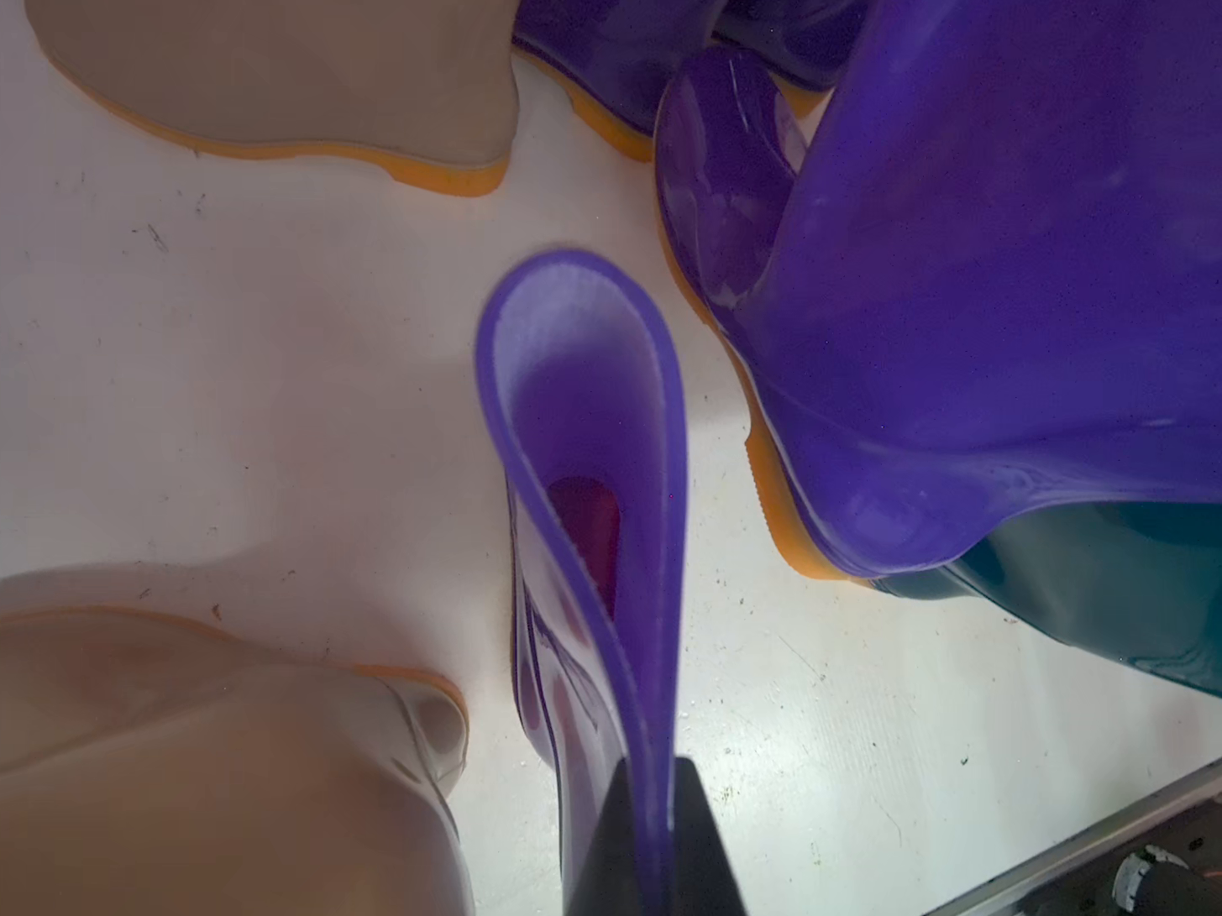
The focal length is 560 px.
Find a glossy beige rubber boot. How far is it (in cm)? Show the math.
Position in the image: (250, 67)
Opposite edges: (79, 86), (515, 86)
Apparent size = 515 − 79 = 436 px
Real size ≈ 22.8 cm
Depth = focal length × real size ÷ apparent size = 560 × 22.8 ÷ 436 = 29.3 cm
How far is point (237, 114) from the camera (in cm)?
30.0
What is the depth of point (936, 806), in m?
0.390
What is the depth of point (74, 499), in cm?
29.1
